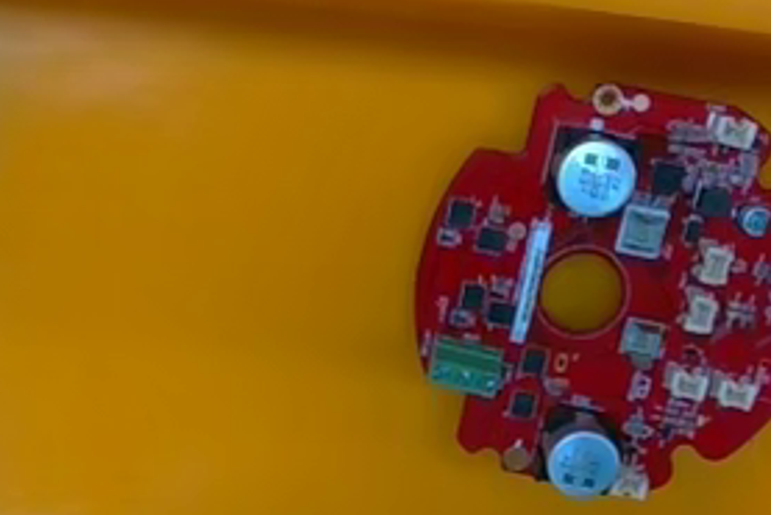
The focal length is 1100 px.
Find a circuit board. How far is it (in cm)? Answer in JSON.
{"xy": [722, 302], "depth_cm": 24.3}
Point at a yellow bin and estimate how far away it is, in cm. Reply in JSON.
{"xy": [76, 79], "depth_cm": 23.3}
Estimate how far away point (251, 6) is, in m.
0.229
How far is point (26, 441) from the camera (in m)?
0.262
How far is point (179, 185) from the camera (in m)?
0.242
